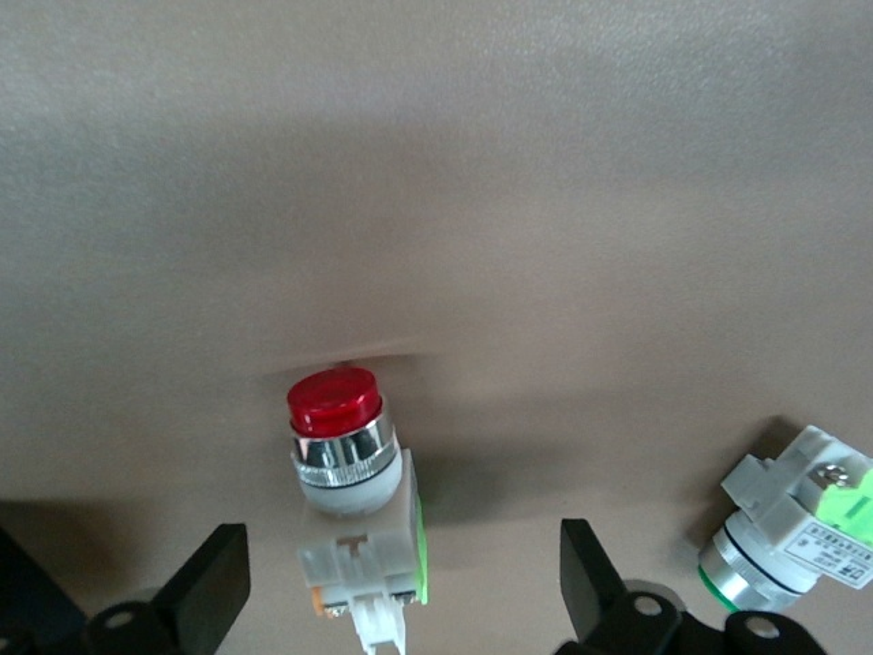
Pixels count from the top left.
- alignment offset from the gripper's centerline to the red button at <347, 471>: 1.3 centimeters left / 3.1 centimeters up
